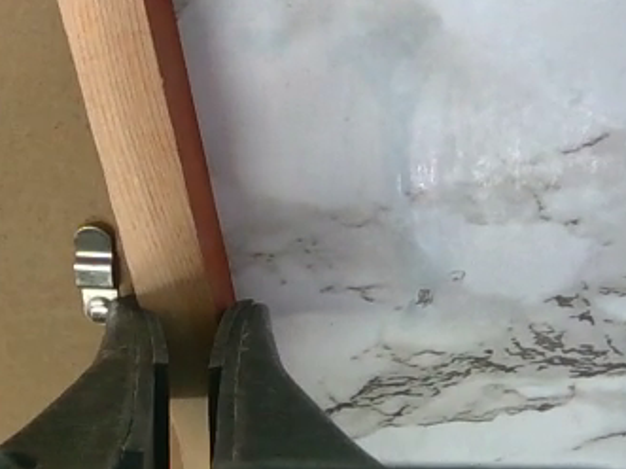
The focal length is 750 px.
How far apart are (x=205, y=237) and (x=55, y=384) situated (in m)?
0.057

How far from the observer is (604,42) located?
0.431 ft

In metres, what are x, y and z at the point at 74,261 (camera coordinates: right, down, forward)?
(-0.049, 0.006, 0.149)

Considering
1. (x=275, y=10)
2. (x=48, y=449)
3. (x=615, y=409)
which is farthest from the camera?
(x=615, y=409)

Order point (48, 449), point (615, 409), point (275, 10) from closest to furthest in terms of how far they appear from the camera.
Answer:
point (48, 449) < point (275, 10) < point (615, 409)

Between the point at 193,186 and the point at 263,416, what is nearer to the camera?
the point at 263,416

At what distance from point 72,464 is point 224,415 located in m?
0.022

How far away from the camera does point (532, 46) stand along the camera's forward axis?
132 mm

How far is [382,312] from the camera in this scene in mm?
156

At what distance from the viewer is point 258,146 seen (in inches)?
5.56

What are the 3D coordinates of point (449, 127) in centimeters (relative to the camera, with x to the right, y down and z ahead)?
(2.5, -2.0, 13.9)

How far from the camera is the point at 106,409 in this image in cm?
8.9

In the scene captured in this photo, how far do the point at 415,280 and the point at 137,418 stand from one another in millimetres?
79

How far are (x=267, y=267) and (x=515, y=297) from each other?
0.164ft

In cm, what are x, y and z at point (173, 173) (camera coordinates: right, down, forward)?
(-2.5, -1.1, 12.8)

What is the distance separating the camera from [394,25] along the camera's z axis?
13.1 cm

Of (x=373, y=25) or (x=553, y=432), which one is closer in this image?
(x=373, y=25)

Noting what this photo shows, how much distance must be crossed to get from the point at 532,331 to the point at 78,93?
0.335 feet

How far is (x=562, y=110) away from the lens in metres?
0.137

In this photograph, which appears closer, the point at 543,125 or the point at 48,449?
the point at 48,449

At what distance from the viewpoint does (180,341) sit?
11.7 centimetres

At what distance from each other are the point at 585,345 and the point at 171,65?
100 mm

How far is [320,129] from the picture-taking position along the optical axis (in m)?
0.139
